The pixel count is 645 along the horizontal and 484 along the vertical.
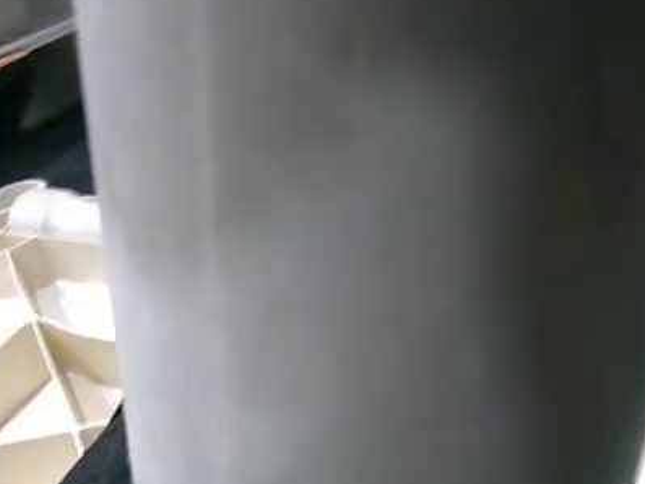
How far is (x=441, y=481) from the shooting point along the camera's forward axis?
5.4cm

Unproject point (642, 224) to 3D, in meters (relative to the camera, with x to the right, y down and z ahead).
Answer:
(0.023, -0.001, 0.050)

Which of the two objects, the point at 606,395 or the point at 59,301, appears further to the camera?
the point at 59,301

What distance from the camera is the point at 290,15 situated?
43 mm

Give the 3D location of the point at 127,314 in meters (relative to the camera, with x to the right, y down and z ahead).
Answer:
(-0.017, 0.006, 0.058)

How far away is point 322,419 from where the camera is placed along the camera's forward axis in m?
0.053

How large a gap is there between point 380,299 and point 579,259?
15mm

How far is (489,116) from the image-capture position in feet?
0.149

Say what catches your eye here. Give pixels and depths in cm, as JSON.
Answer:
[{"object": "leg tube", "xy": [402, 260], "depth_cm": 4.8}]

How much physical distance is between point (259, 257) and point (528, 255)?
0.019 metres

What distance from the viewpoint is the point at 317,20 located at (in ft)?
0.142

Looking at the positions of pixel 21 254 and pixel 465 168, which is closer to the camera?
pixel 465 168

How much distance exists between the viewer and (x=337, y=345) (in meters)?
0.051

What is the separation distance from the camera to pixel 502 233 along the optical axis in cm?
4.8

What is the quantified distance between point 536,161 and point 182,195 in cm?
2.5

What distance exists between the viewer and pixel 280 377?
0.171ft
